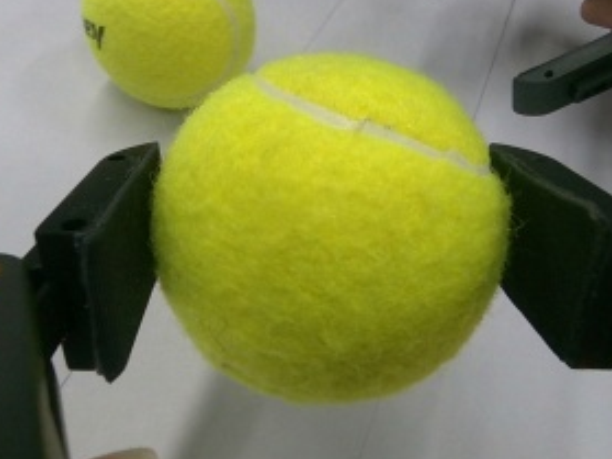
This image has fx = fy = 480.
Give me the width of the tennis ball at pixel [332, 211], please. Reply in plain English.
Side to side, the width of the tennis ball at pixel [332, 211] is about 0.068 metres.
